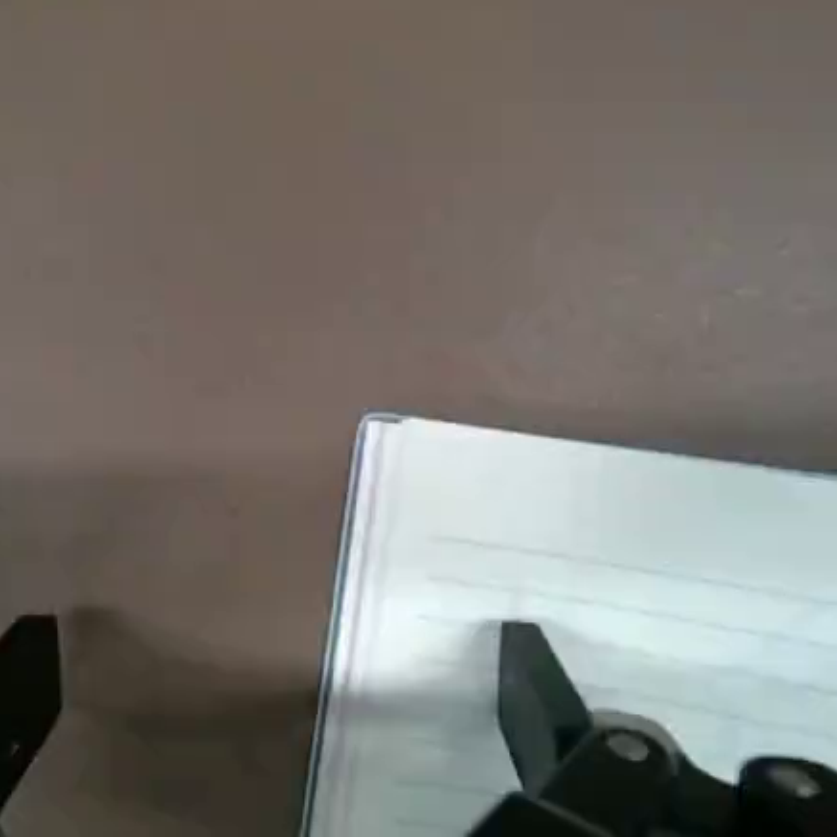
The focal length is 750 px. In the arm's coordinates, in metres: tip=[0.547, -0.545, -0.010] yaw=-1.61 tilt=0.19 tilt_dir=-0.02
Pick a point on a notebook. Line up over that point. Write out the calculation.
Notebook: pixel (742, 606)
Where the gripper would land: (282, 628)
Gap right in the picture ~ 0.089 m
Gap up in the picture ~ 0.008 m
Picture right, in the arm's axes = (cos(yaw), sin(yaw)) = (cos(-1.61), sin(-1.61)) = (-0.039, -0.999)
Picture up, in the arm's axes = (-sin(yaw), cos(yaw)) = (0.999, -0.039)
Move = gap right * picture right + gap up * picture up = 0.089 * (-0.039, -0.999) + 0.008 * (0.999, -0.039) = (0.005, -0.089) m
New position = tip + move = (0.547, -0.545) + (0.005, -0.089) = (0.552, -0.634) m
Length of the move = sqrt(0.005**2 + (-0.089)**2) = 0.089 m
Lined up already (within 0.02 m)? 0.089 >= 0.02, so no
